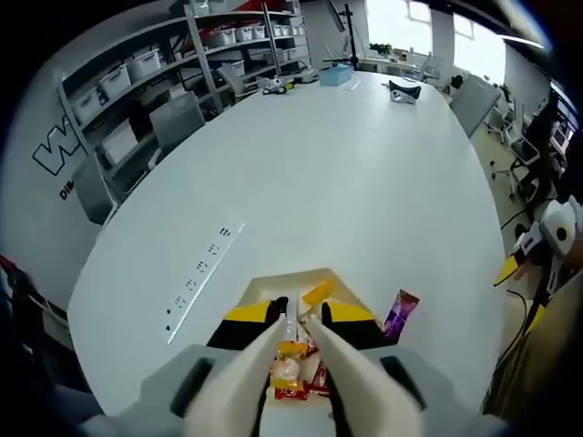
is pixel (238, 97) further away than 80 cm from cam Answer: yes
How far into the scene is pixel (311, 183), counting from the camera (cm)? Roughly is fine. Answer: approximately 41 cm
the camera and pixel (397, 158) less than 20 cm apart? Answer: no
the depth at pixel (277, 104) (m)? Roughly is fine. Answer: approximately 0.78 m
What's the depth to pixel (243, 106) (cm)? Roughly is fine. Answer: approximately 86 cm
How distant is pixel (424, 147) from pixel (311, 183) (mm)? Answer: approximately 365 mm
